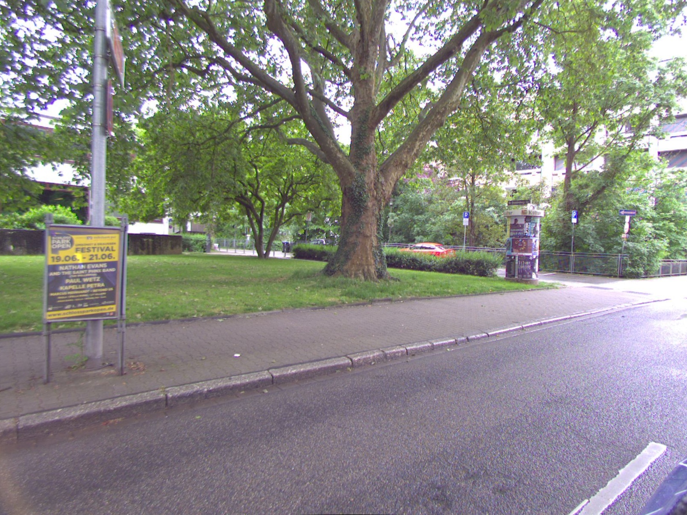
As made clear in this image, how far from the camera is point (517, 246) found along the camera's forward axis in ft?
53.4

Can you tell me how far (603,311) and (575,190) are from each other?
55.7 feet

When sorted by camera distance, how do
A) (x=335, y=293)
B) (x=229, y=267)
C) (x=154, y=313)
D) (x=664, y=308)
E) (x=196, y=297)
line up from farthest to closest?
(x=229, y=267) → (x=664, y=308) → (x=335, y=293) → (x=196, y=297) → (x=154, y=313)

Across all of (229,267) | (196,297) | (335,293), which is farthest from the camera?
(229,267)

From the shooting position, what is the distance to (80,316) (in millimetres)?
4344

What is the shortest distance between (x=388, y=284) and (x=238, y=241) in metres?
41.7

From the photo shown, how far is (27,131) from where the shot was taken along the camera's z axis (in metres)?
11.2

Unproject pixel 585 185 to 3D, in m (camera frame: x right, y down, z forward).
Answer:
(14.81, -4.28, 25.88)

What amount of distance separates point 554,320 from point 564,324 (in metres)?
0.41

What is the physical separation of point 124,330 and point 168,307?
1.19 metres

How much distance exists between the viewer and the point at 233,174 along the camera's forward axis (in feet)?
75.4

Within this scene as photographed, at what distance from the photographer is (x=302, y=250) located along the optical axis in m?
29.7

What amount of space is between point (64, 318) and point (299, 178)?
2300cm

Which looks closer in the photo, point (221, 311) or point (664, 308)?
point (221, 311)

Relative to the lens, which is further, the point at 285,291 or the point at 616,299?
the point at 616,299

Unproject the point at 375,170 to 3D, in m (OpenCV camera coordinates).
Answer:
(0.94, -2.48, 12.50)

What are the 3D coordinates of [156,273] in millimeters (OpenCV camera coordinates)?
(-5943, 489, 13682)

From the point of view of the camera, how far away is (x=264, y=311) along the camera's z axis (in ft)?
26.8

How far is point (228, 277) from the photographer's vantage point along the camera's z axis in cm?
1300

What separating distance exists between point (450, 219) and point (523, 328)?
938 inches

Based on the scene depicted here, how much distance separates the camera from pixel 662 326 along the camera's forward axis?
8.66 m

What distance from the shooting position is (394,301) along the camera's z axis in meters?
10.4

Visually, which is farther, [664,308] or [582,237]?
[582,237]
